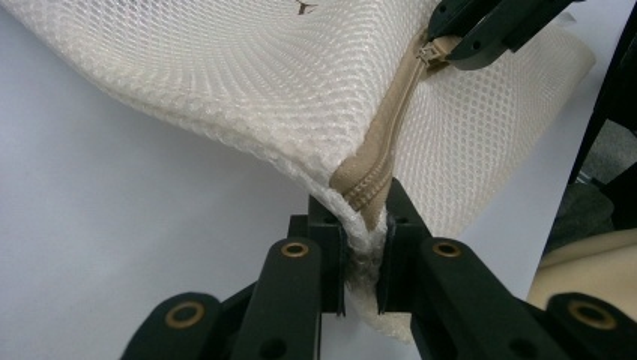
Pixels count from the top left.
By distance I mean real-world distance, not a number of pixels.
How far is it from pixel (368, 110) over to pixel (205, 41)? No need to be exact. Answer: About 10 cm
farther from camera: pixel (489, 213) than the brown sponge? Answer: Not in this picture
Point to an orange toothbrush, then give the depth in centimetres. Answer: Not in frame
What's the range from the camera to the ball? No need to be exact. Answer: Not found
